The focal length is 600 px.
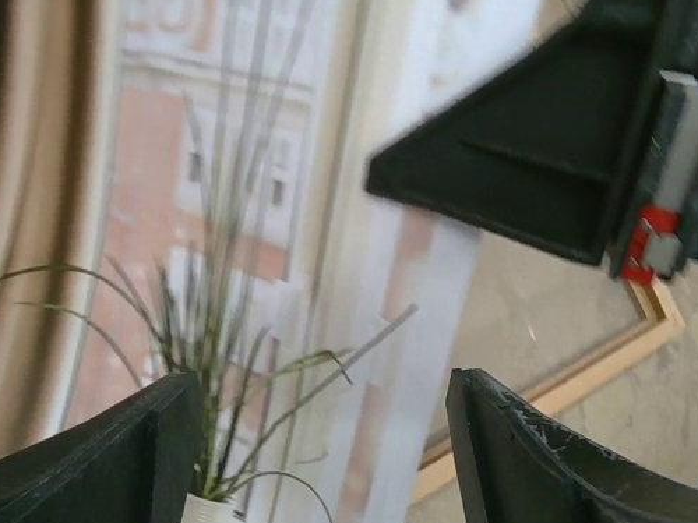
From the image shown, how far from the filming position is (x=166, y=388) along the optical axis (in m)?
0.126

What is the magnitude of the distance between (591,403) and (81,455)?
1.335 feet

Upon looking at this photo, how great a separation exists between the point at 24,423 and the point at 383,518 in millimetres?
194

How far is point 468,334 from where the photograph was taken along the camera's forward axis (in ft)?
1.340

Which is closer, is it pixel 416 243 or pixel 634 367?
pixel 416 243

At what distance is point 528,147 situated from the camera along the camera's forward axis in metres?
0.171

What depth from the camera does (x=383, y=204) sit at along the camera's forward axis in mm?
207

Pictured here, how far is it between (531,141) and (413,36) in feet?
0.170

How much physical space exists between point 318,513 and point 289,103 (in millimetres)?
164

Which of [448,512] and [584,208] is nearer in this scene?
[584,208]

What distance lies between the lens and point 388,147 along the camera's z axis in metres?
0.193

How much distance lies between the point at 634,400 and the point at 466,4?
36.3cm

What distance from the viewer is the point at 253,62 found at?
0.718 feet

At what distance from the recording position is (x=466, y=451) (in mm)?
137

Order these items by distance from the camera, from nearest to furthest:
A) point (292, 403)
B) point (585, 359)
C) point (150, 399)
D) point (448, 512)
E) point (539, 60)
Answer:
point (150, 399) → point (539, 60) → point (292, 403) → point (448, 512) → point (585, 359)

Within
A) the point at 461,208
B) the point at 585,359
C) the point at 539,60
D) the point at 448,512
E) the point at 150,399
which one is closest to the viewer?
the point at 150,399

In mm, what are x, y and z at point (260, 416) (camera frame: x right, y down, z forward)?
(-37, 65, 252)

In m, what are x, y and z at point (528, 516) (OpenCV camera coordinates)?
(0.028, 0.040, 0.093)

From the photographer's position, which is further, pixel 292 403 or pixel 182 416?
pixel 292 403

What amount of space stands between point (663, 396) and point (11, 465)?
0.473 meters

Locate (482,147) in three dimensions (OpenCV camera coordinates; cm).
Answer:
(3.9, -3.4, 17.8)

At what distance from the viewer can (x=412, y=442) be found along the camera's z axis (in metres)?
0.222

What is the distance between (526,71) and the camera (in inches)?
6.52
